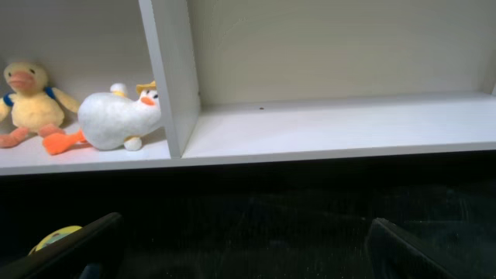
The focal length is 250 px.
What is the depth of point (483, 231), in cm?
29.3
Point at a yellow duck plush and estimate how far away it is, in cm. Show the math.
Location: (27, 101)
Edges: (39, 66), (39, 135)
Span in pixels = 135 - 66 = 69 px
Physical span: about 10.8 cm
Distance from the camera = focal length * physical span / span in pixels = 250 * 10.8 / 69 = 39.1 cm
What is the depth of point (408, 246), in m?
0.075
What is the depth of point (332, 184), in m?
0.389
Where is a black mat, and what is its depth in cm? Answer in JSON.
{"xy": [310, 204], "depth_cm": 35.3}
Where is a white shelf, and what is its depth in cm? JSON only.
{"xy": [349, 125], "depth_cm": 36.6}
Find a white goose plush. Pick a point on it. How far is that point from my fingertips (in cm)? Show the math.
Where the fingertips would meet: at (247, 219), depth: about 9.9 cm
White goose plush: at (117, 119), depth: about 31.4 cm
Forward = object depth - fingertip depth = 31.4 - 9.9 = 21.5 cm
Right of the fingertips: about -16.1 cm
Down from the fingertips: about -5.8 cm
Straight-line distance = sqrt(forward^2 + right^2 + down^2) = sqrt(21.5^2 + (-16.1)^2 + (-5.8)^2) = 27.5 cm
